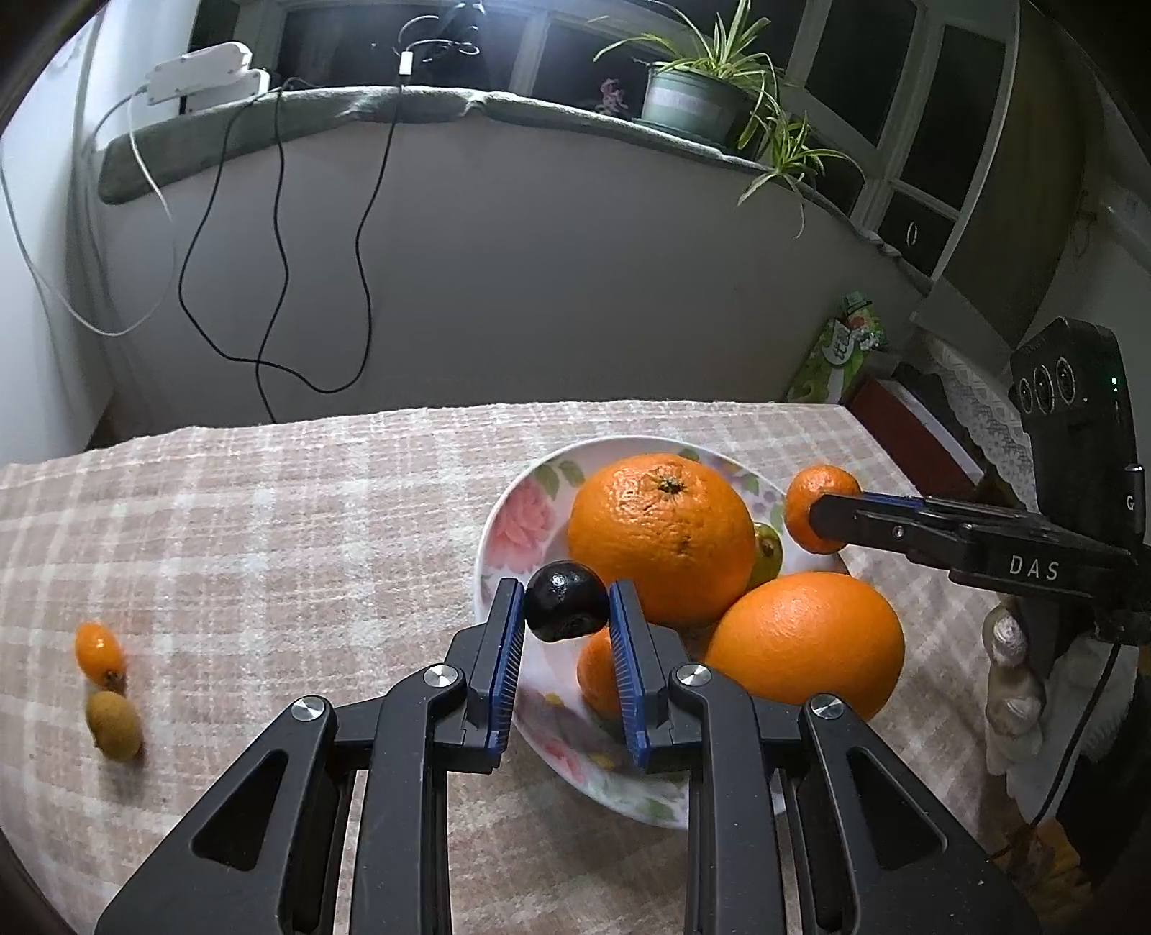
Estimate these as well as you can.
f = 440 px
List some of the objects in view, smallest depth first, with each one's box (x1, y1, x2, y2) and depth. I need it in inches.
1. large orange fruit: [704, 572, 904, 719], 4.5 in
2. large orange fruit: [576, 626, 622, 721], 5.1 in
3. large orange fruit: [568, 454, 757, 629], 5.6 in
4. floral plate: [473, 436, 840, 829], 6.8 in
5. green fruit: [747, 523, 783, 590], 7.1 in
6. potted spider plant: [738, 96, 863, 237], 13.5 in

